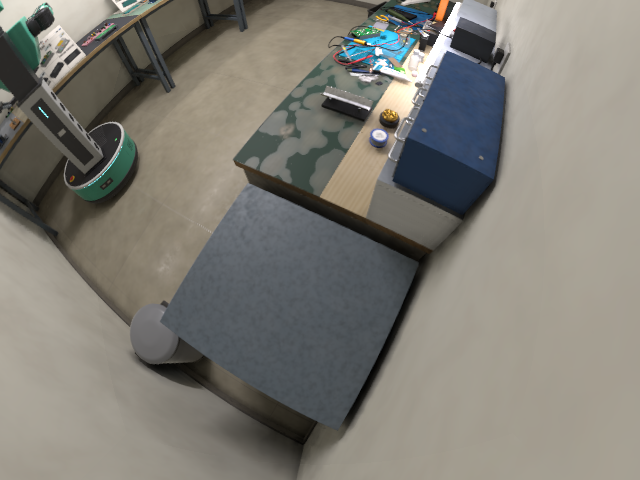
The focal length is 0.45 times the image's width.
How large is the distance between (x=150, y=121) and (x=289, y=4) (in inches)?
89.29

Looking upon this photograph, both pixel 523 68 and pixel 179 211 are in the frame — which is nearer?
pixel 523 68

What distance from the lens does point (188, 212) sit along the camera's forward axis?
157.4 centimetres

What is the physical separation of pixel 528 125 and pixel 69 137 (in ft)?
6.496

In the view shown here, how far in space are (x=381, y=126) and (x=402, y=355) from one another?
0.653m

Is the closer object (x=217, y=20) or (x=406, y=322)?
(x=406, y=322)

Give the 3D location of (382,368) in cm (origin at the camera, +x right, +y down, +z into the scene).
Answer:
(13.9, 28.5, 58.1)

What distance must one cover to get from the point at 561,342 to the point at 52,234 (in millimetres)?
2662

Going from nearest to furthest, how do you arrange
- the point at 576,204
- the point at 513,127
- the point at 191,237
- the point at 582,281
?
the point at 582,281, the point at 576,204, the point at 513,127, the point at 191,237

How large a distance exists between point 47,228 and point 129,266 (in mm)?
906

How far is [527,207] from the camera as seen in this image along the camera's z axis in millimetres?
254

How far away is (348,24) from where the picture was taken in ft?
7.806

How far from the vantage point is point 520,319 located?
0.188 meters

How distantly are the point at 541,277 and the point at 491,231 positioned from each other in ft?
0.564

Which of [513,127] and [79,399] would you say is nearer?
[513,127]

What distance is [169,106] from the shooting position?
6.397 ft

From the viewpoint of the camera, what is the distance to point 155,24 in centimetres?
189.6

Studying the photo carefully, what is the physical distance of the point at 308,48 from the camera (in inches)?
85.91

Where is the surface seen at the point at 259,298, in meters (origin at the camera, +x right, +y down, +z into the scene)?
(-0.141, 0.136, 0.645)

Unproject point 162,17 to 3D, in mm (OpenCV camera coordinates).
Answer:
(-1553, -2195, 1909)

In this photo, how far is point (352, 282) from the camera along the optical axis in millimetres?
657

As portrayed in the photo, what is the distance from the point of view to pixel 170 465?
1.517ft

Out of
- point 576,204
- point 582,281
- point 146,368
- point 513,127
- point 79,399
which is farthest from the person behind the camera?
point 146,368
